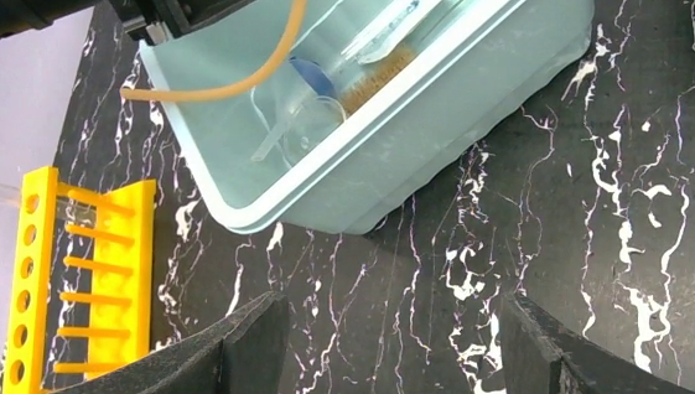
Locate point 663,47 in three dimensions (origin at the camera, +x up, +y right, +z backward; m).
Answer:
(0.107, 0.225, -0.365)

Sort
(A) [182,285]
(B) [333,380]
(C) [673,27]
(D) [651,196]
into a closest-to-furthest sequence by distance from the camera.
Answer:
(D) [651,196]
(C) [673,27]
(B) [333,380]
(A) [182,285]

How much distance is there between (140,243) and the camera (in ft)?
1.920

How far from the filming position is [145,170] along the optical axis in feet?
2.079

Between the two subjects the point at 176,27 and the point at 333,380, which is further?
the point at 333,380

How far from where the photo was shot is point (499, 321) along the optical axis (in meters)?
0.374

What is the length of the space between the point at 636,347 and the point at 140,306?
18.21 inches

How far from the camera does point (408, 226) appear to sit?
0.437 meters

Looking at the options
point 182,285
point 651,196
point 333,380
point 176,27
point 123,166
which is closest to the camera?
point 176,27

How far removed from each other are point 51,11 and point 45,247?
1.089 ft

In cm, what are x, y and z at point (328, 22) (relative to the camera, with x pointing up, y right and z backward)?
(15.1, -1.4, -48.7)

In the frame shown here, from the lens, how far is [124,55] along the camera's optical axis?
716mm

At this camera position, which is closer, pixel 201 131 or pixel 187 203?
pixel 201 131

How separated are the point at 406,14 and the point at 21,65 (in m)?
0.545

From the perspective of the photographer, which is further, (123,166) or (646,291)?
(123,166)

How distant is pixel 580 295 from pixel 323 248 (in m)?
0.221

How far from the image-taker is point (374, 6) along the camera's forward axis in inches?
19.33

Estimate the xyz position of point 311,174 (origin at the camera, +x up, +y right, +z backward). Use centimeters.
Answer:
(1.3, -2.0, -31.6)

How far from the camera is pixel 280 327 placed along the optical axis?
0.469ft

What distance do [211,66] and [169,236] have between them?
20.8cm

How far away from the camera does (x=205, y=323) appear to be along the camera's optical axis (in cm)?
52.5

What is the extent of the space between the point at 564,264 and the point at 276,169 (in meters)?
0.229

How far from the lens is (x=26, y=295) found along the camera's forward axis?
0.538m
